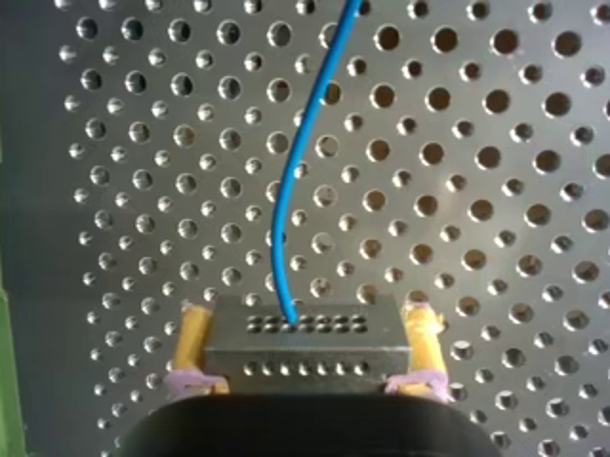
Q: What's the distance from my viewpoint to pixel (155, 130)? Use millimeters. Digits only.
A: 234
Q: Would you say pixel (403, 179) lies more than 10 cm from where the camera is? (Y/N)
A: Y
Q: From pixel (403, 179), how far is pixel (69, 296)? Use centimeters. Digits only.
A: 16.4
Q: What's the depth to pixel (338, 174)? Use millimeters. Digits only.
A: 223
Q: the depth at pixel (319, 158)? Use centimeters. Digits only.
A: 22.2
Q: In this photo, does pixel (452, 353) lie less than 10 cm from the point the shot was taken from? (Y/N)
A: N
